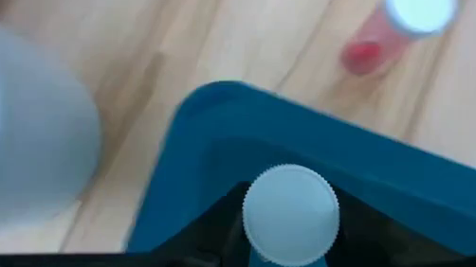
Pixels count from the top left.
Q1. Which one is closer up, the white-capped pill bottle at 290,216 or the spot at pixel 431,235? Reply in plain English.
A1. The white-capped pill bottle at 290,216 is closer.

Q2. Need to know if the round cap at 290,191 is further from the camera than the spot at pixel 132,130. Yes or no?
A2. no

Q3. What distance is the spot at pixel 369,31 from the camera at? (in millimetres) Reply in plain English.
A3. Looks like 138 mm.

